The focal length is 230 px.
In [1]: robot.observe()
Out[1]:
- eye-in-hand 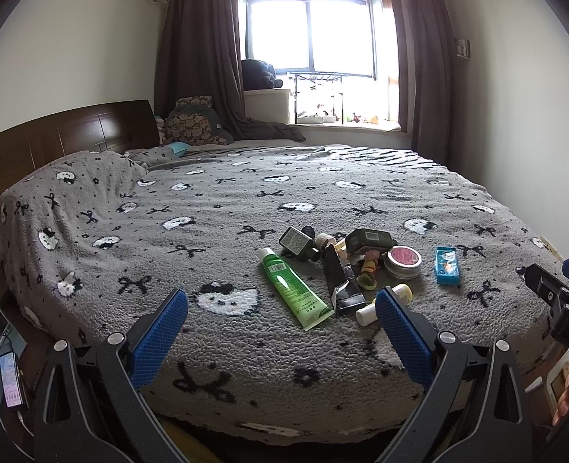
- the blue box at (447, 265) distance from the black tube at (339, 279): 21.0 cm
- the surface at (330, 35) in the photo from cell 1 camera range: 180.1 cm
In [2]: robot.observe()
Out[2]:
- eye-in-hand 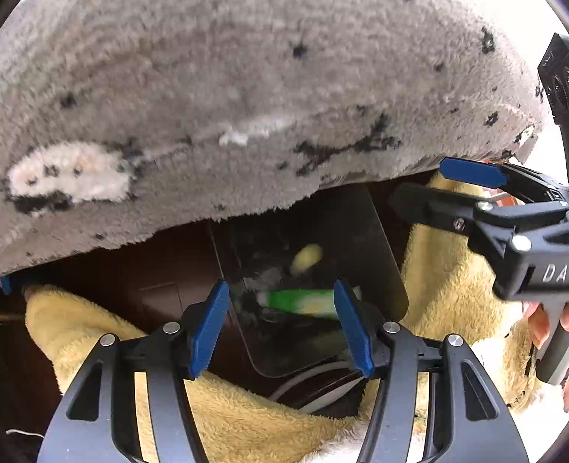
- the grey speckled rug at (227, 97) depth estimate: 8.6 cm
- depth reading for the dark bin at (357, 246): 26.6 cm
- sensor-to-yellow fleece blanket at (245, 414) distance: 16.8 cm
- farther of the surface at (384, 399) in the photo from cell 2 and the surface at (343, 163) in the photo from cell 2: the surface at (343, 163) in the photo from cell 2
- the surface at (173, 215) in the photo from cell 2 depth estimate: 15.8 cm
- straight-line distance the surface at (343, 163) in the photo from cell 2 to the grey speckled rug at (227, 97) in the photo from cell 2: 12.1 cm
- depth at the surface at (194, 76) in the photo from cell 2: 7.0 cm
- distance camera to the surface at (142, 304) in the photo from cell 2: 33.7 cm
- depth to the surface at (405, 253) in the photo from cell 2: 34.9 cm
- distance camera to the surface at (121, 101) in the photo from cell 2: 6.4 cm
